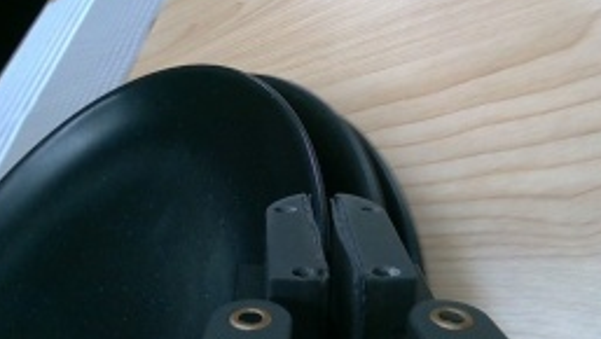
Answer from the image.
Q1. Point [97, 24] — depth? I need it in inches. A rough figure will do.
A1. 19 inches.

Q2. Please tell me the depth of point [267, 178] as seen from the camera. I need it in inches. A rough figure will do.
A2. 6 inches.

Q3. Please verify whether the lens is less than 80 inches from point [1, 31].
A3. Yep.

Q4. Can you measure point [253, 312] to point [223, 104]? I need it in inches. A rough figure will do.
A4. 5 inches.

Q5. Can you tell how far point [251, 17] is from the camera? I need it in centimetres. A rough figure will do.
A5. 30 centimetres.

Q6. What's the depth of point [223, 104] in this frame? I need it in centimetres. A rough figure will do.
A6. 18 centimetres.

